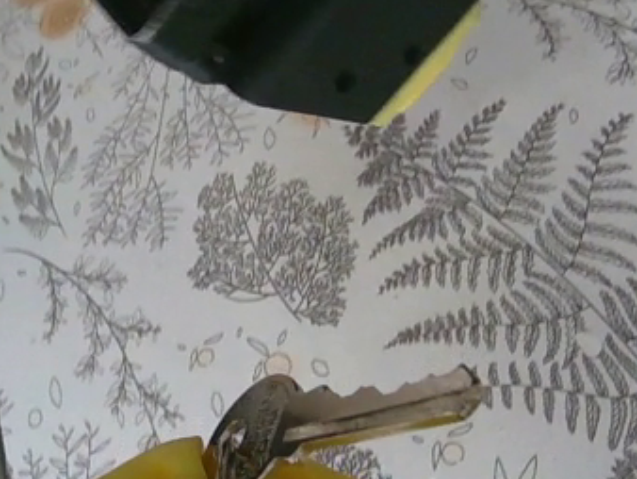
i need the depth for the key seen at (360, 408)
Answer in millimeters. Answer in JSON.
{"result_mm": 97}
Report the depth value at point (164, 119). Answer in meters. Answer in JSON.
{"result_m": 0.296}
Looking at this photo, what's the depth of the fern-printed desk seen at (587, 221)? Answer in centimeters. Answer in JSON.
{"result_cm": 22.6}
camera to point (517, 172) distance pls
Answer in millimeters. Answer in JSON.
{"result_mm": 240}
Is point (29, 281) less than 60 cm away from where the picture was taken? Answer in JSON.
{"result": true}
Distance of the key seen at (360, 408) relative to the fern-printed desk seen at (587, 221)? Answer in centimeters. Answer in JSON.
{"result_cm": 15.1}
